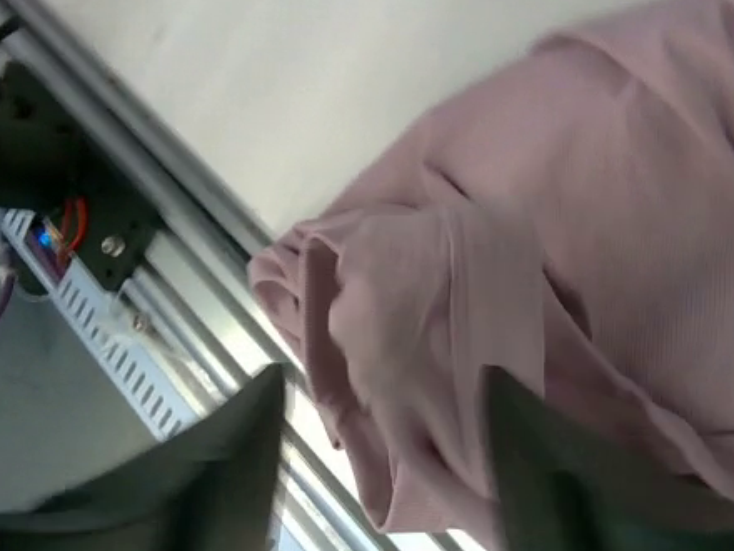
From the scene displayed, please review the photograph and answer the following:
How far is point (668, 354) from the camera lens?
0.26 meters

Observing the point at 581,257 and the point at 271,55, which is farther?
the point at 271,55

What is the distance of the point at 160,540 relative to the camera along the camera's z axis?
0.215 ft

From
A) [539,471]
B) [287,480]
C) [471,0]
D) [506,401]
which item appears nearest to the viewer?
[539,471]

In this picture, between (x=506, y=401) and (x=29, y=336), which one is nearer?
(x=506, y=401)

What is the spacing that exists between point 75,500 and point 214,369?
1.117 feet

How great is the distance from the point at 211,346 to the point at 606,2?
0.29 m

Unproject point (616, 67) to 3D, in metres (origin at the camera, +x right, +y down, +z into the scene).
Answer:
(0.102, -0.084, 0.264)

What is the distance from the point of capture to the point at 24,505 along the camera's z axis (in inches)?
20.33

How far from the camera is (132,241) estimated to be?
436 mm

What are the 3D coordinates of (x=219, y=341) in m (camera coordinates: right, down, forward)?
(-0.091, 0.041, 0.408)

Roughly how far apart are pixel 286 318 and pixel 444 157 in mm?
120

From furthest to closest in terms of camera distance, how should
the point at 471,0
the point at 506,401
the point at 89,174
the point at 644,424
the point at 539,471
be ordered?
the point at 89,174 > the point at 471,0 > the point at 644,424 > the point at 506,401 > the point at 539,471

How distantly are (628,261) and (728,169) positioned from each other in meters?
0.05

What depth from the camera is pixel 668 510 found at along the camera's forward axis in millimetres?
68

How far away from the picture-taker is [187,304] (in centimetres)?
42.2

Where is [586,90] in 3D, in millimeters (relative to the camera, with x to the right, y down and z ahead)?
(91, -76, 268)

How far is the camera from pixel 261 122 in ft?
1.27

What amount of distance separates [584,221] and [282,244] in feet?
0.52

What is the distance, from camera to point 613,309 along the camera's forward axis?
26.5cm

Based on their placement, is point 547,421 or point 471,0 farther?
point 471,0

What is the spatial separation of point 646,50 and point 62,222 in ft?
1.29

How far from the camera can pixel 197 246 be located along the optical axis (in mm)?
417
